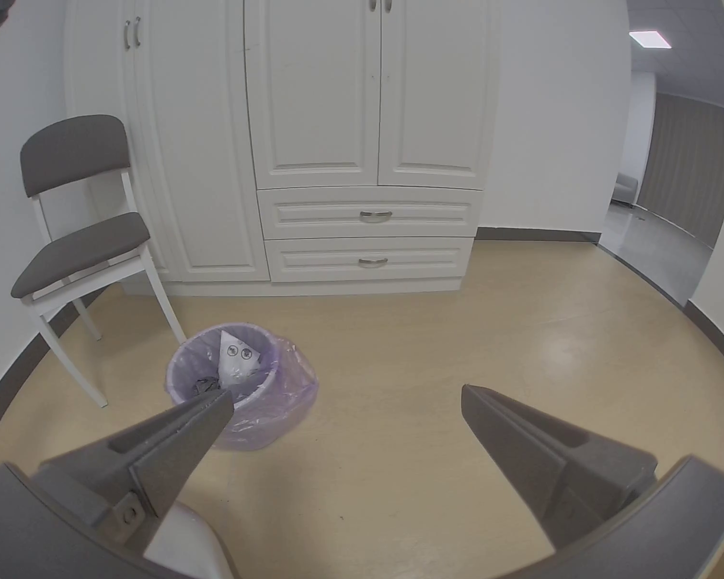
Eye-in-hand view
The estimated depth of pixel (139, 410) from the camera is 513 millimetres.
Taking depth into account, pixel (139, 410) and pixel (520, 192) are 2110 millimetres apart.
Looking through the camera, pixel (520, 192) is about 1392 millimetres away.
